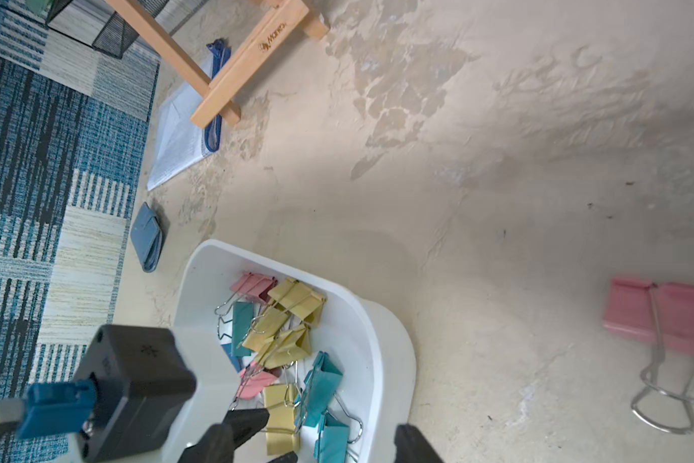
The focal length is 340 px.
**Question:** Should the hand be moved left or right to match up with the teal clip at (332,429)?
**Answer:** right

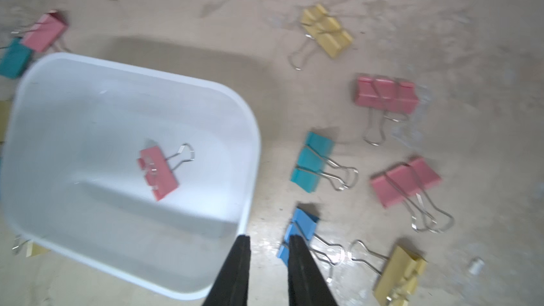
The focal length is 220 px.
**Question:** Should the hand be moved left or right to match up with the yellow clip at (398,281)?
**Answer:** right

